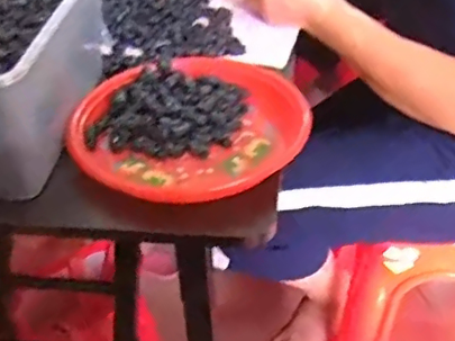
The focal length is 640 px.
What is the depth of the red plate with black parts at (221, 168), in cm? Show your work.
Edge pixels: (65, 143), (313, 117)
Physical size ≈ 26.2 cm
Apparent size = √((313 − 65)² + (143 − 117)²) = 249 px
Depth = focal length × physical size / apparent size = 640 × 26.2 / 249 = 67.3 cm
